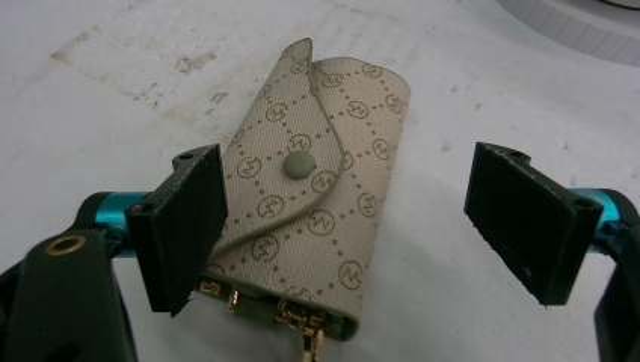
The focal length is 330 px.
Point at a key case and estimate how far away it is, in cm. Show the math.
Pixel: (310, 156)
Edges: (226, 180), (379, 214)
Apparent span = sqrt((379 - 226)^2 + (214 - 180)^2) = 157 px
Physical span: about 5.2 cm
Depth = focal length * physical span / apparent span = 330 * 5.2 / 157 = 10.9 cm
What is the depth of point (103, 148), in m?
0.14
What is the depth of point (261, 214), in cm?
9.7
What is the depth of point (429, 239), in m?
0.12
